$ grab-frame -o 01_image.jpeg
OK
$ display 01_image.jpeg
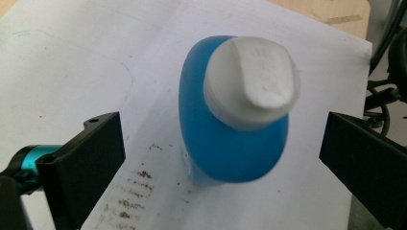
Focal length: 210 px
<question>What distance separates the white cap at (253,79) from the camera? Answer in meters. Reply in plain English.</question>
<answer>0.063 m, roughly.</answer>
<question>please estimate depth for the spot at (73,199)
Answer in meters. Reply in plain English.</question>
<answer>Approximately 0.063 m.</answer>
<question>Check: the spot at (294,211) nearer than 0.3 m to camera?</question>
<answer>yes</answer>
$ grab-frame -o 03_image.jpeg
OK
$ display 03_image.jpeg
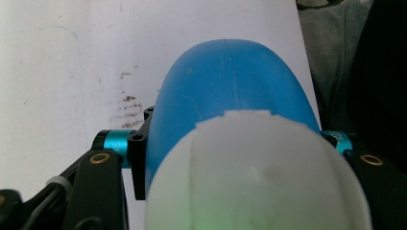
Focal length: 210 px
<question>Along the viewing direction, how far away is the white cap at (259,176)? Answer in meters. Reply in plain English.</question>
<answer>Roughly 0.060 m.</answer>
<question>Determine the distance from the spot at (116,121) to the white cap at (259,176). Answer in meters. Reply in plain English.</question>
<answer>Straight line: 0.251 m.</answer>
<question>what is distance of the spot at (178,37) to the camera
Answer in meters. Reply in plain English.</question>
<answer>That's 0.284 m.</answer>
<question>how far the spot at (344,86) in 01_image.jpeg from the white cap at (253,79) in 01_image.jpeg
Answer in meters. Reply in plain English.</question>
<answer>About 0.303 m apart.</answer>
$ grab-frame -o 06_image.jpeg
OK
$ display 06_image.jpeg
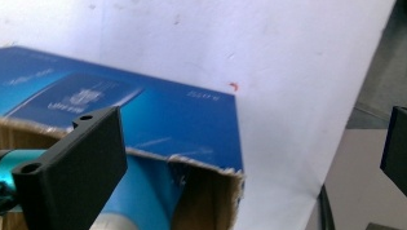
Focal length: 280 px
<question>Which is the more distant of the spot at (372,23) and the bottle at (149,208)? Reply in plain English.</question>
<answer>The spot at (372,23) is the farther one.</answer>
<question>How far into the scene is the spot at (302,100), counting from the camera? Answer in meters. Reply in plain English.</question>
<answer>Roughly 0.325 m from the viewpoint.</answer>
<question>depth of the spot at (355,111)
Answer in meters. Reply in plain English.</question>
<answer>0.420 m.</answer>
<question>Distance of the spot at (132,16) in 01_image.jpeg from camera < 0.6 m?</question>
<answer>yes</answer>
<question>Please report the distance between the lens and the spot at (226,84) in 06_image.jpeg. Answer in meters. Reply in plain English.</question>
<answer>It's about 0.324 m away.</answer>
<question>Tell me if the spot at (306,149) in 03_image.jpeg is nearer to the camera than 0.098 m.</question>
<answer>yes</answer>
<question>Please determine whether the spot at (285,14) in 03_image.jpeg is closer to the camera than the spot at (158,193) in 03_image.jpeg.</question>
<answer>no</answer>
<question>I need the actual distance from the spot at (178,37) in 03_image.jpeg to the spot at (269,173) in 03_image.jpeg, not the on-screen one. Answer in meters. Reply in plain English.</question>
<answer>Somewhere around 0.261 m.</answer>
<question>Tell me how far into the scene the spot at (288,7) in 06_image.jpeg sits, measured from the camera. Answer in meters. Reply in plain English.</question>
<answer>Depth: 0.289 m.</answer>
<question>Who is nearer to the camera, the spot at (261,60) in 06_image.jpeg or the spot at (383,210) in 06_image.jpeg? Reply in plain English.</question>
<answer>The spot at (261,60) in 06_image.jpeg sits closer.</answer>
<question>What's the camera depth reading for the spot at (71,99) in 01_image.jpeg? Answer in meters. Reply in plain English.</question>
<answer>It's about 0.254 m away.</answer>
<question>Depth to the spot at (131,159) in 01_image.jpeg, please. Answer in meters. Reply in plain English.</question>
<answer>0.240 m from the camera.</answer>
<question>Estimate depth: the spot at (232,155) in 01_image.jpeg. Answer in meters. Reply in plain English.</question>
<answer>0.088 m, roughly.</answer>
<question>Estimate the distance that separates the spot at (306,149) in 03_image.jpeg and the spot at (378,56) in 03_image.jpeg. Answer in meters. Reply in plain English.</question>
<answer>Just about 0.351 m.</answer>
